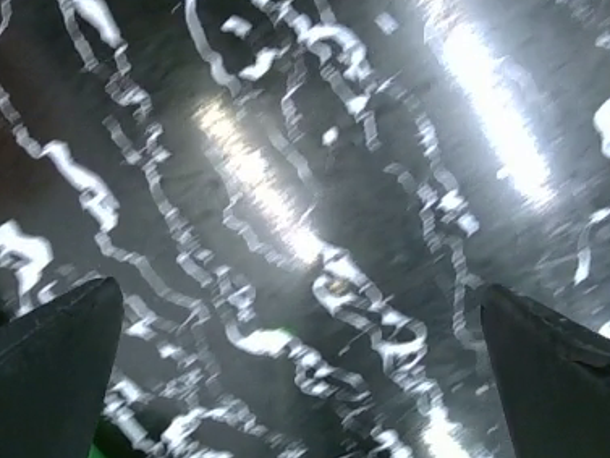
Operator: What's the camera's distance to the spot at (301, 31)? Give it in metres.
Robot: Its depth is about 0.291 metres.
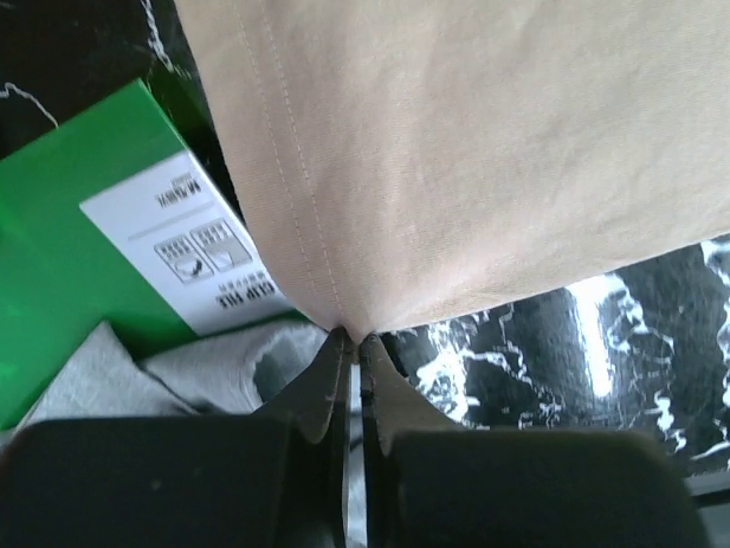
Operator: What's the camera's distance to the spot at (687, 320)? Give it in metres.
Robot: Its depth is about 0.205 metres.
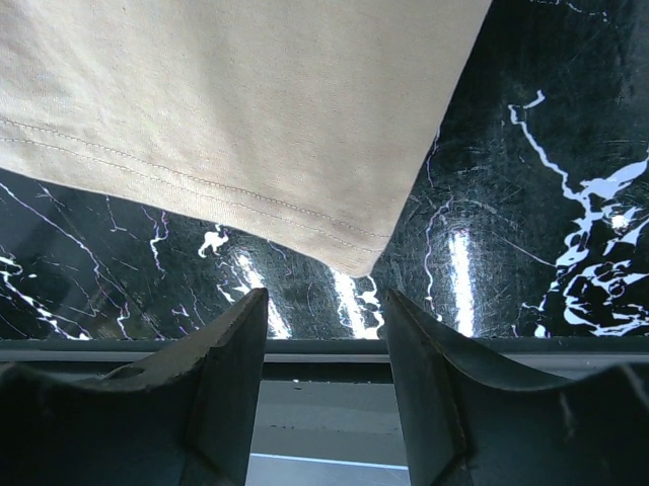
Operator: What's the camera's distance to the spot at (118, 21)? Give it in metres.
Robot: Its depth is about 0.129 metres.
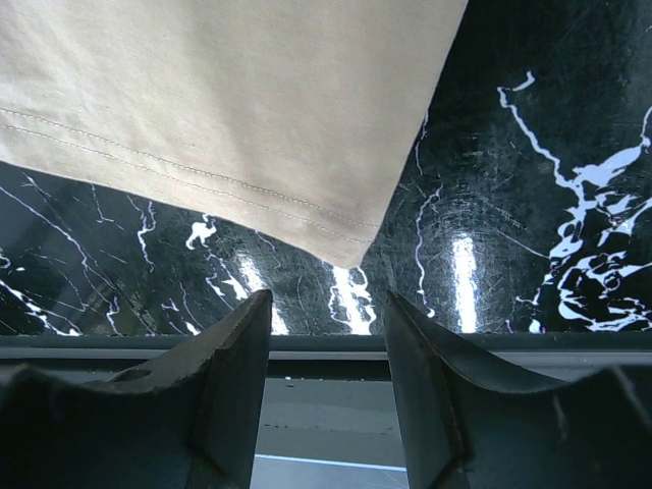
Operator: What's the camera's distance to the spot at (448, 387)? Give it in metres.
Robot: Its depth is about 0.070 metres.
